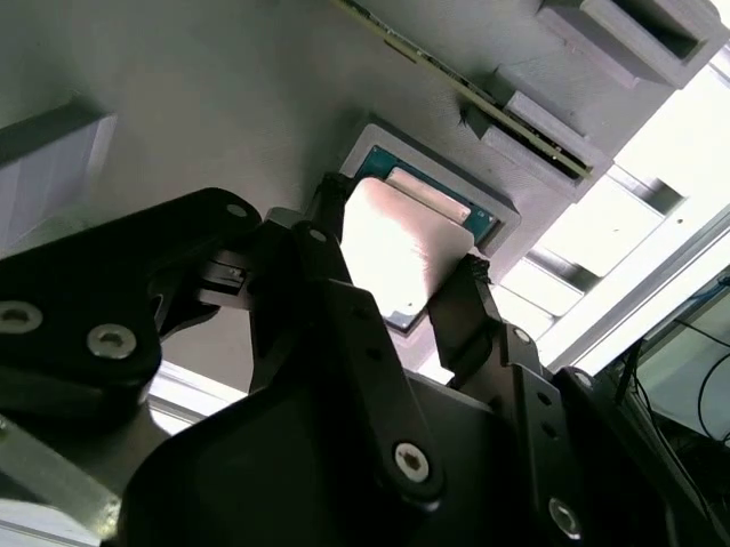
The distance separating the cpu at pixel (399, 247) and pixel (325, 147) is roughly 4.0 cm.
The distance separating pixel (222, 324) and pixel (680, 425) is roughly 156.3 cm.
The distance separating pixel (61, 329) and pixel (552, 299) is roughly 17.1 cm.
The distance separating pixel (682, 392) and pixel (592, 179) is roughly 136.8 cm.
Of pixel (61, 329) and the cpu at pixel (399, 247), the one with the larger depth is the cpu at pixel (399, 247).
Out of pixel (680, 425) and pixel (592, 179), the one further from the camera is pixel (680, 425).
